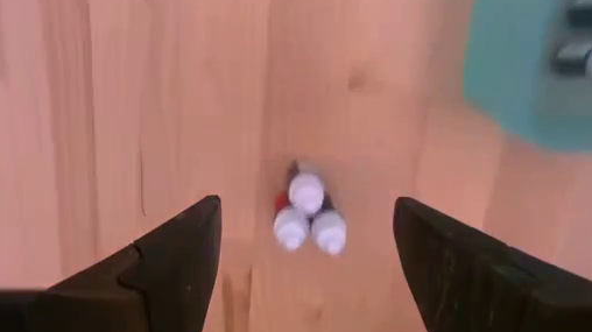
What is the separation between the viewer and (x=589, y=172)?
9.15 inches

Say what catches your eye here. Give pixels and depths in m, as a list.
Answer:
- green tray (540,64): 0.213 m

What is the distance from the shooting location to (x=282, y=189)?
22.2 cm

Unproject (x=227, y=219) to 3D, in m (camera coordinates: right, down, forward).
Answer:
(-0.041, 0.032, 0.225)

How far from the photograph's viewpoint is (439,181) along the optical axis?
22.7cm

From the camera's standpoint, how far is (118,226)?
221 mm

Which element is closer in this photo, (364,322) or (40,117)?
(40,117)

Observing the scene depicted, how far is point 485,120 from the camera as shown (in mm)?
219

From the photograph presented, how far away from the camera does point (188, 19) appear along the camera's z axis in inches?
7.59

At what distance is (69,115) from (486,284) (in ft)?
0.699

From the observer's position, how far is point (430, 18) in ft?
0.662

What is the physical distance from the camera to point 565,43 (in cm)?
21.0

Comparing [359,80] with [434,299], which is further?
[359,80]

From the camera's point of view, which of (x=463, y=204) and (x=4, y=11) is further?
(x=463, y=204)

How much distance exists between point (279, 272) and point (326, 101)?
109 mm

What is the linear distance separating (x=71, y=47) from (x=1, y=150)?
73 millimetres

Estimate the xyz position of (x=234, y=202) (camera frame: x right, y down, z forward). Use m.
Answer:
(-0.036, 0.021, 0.222)

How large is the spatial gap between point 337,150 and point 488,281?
0.509ft
